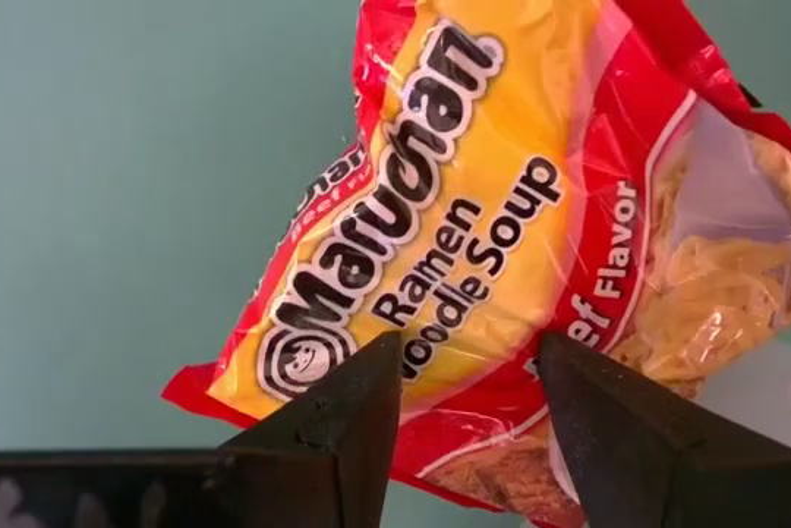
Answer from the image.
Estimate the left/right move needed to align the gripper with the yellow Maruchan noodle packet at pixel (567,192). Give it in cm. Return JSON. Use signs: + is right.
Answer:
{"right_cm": 1.7}
